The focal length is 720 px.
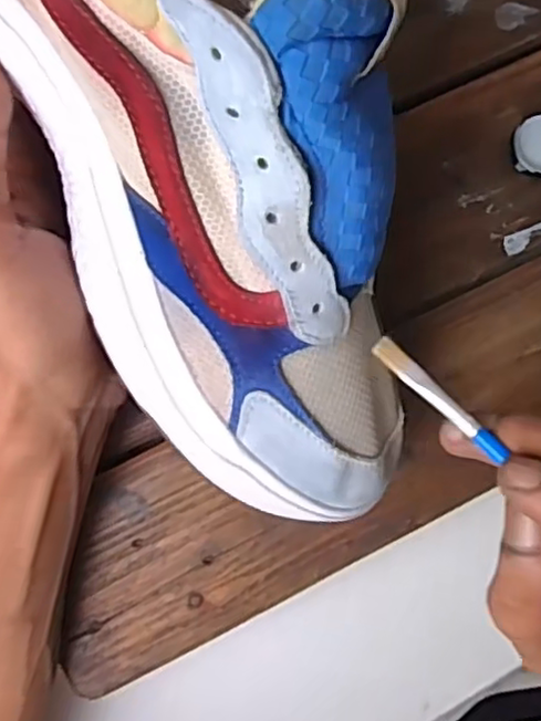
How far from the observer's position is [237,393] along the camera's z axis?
0.817ft

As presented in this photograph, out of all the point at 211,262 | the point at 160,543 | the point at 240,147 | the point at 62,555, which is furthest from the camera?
the point at 160,543

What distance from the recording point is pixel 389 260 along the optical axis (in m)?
0.34

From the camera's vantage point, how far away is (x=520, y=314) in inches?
13.23

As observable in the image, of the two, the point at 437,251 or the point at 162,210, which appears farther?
the point at 437,251

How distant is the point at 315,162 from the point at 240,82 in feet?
0.10

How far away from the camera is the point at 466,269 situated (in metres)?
0.34

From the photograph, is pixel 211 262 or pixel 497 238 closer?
pixel 211 262

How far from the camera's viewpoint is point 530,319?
33.6 centimetres

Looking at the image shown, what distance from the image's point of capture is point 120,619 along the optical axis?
35.1 cm

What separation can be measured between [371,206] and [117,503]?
199 mm

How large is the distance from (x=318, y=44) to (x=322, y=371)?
11.4 centimetres

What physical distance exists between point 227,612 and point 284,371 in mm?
153

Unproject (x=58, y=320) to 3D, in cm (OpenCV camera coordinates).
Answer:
(-7.0, -1.6, 25.1)

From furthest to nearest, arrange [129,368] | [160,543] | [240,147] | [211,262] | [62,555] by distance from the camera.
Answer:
[160,543], [62,555], [129,368], [211,262], [240,147]

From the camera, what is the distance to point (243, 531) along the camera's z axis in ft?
1.14

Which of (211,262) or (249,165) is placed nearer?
(249,165)

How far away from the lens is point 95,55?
8.10 inches

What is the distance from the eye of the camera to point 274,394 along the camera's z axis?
248mm

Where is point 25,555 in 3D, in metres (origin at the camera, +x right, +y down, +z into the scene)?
(-0.091, 0.071, 0.299)

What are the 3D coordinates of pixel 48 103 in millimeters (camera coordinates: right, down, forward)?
(-72, -86, 236)

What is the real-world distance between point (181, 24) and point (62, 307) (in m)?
0.11
